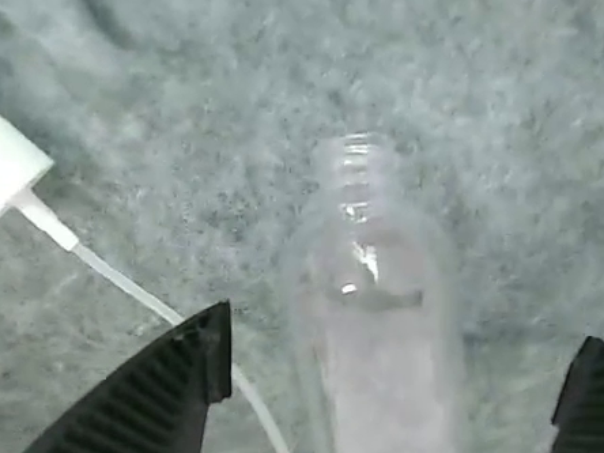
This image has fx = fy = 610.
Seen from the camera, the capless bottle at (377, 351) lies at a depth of 18.8 cm.
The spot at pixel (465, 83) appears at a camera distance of 15.6 cm.
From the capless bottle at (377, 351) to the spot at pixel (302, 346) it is 2.3 cm.
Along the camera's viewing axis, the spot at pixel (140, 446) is 9.4 cm out.
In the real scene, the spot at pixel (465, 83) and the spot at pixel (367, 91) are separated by 2.5 cm, point to point.
